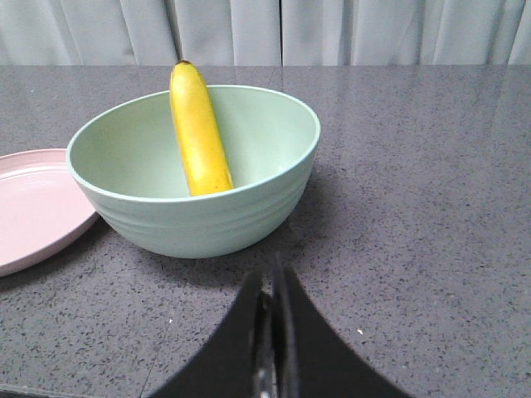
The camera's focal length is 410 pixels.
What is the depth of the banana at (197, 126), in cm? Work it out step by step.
Real size ≈ 3.7 cm
Opposite edges: (176, 132), (216, 122)
Size in the image = sqrt((216 - 176)^2 + (132 - 122)^2) = 41 px
Distance = focal length * real size / size in the image = 410 * 3.7 / 41 = 37.0 cm
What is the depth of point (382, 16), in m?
0.678
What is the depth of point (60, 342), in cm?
28.3
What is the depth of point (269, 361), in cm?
9.3
